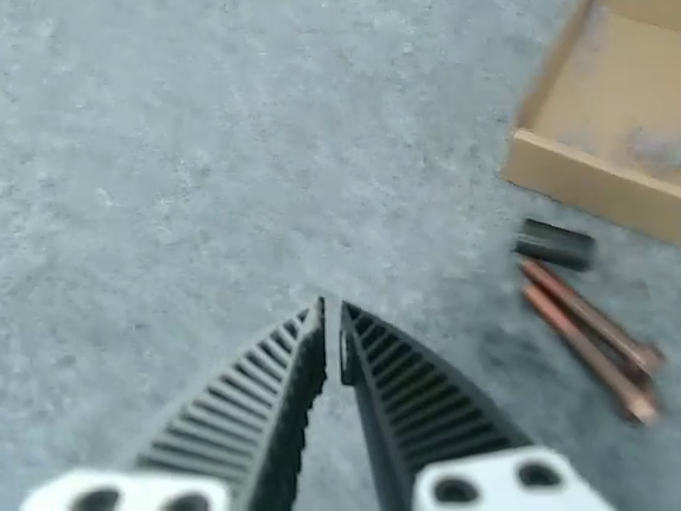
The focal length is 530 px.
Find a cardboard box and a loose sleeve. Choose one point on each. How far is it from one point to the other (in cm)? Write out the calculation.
Cardboard box: at (618, 196), depth ≈ 23.6 cm
Loose sleeve: at (555, 245), depth ≈ 24.0 cm
Offset across the image ≈ 3.4 cm
Depth offset = 24.0 - 23.6 = 0.4 cm
Straight-line distance = √(offset across the image² + depth offset²) = √(3.4² + 0.4²) = 3.4 cm
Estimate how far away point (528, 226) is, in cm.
24.7
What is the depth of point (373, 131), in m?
0.288
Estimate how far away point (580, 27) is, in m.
0.292
